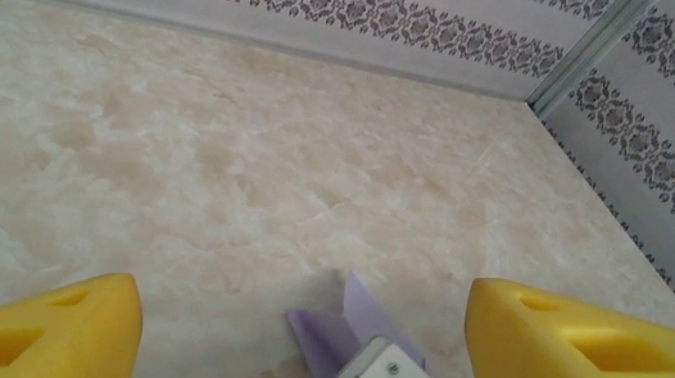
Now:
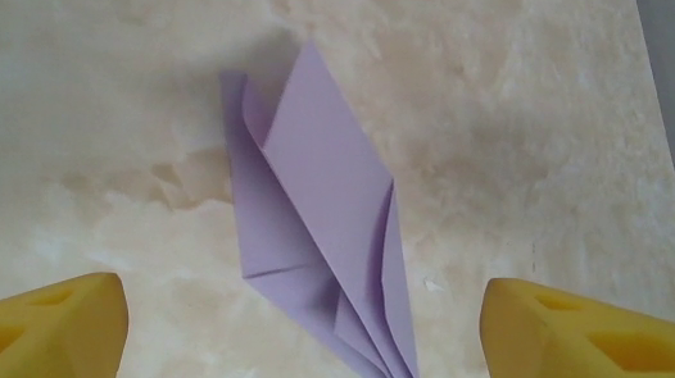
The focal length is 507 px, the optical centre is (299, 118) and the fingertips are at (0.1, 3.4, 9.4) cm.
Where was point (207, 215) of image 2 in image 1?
out of view
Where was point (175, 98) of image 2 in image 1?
[264, 330]
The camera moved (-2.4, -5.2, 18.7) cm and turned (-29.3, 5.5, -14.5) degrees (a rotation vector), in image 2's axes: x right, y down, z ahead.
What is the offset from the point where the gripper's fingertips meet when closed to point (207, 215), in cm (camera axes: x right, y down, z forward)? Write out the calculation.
Match in image 1: out of view, so can't triangulate
Estimated depth ≈ 22.7 cm
Right of the camera = (x − centre x) × depth ÷ focal length = (207 − 299) × 22.7 ÷ 507 = -4.1 cm
Down from the camera = (y − centre y) × depth ÷ focal length = (215 − 118) × 22.7 ÷ 507 = 4.3 cm
From the fingertips = (right, down, depth) − fingertips = (-4.1, 4.3, 22.7) − (0.1, 3.4, 9.4) = (-4.2, 0.9, 13.3) cm
Would closing now pinch that exact spot? no
